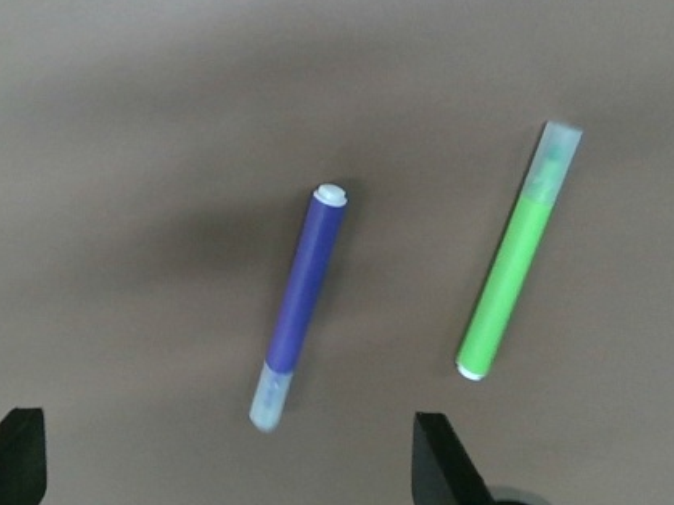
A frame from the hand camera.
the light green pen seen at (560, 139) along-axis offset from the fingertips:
11.8 cm
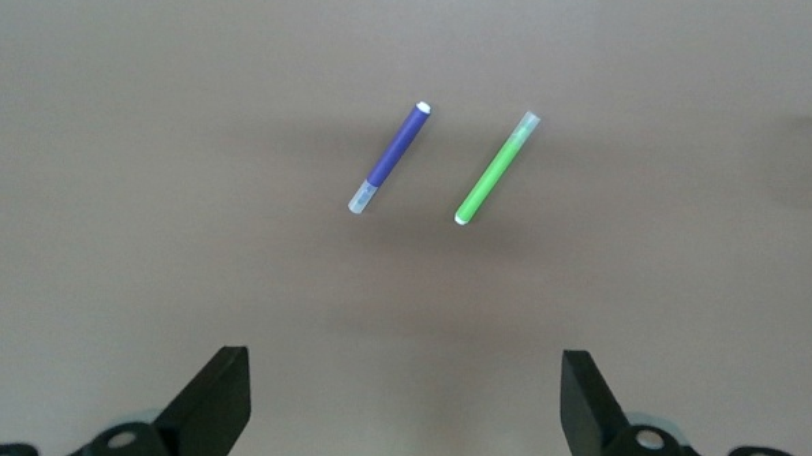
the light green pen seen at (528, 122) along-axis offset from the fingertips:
35.5 cm
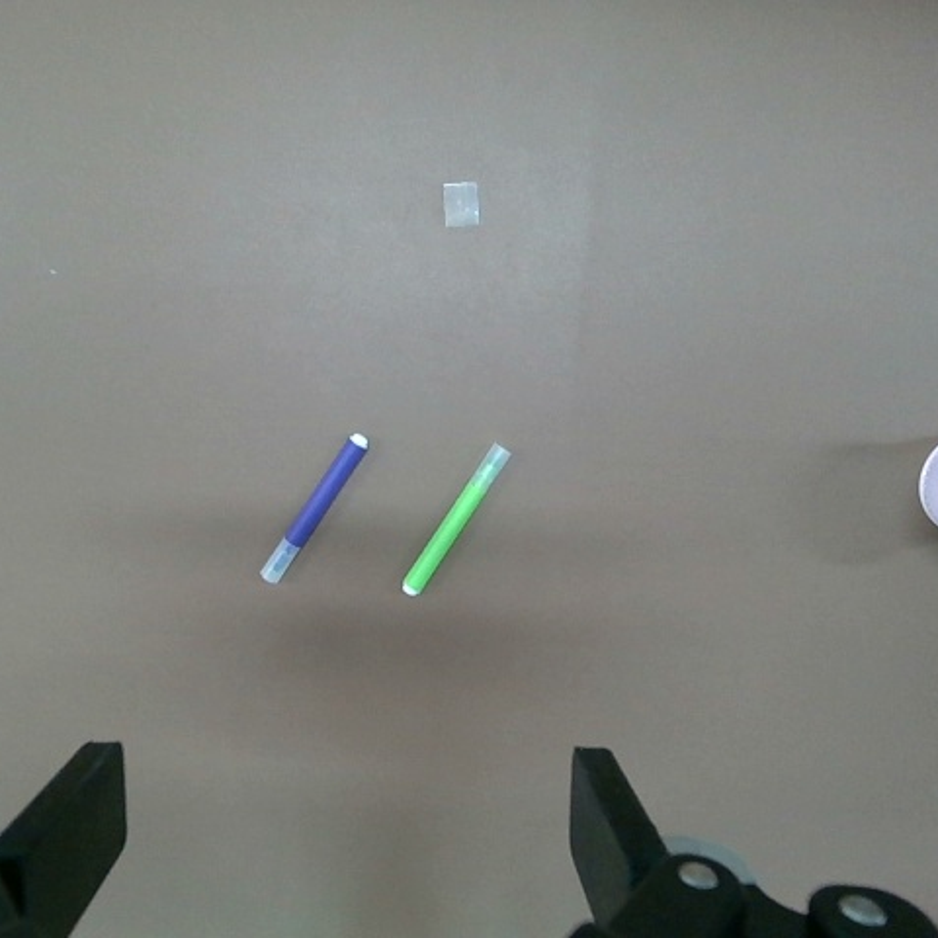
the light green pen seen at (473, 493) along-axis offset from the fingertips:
40.4 cm
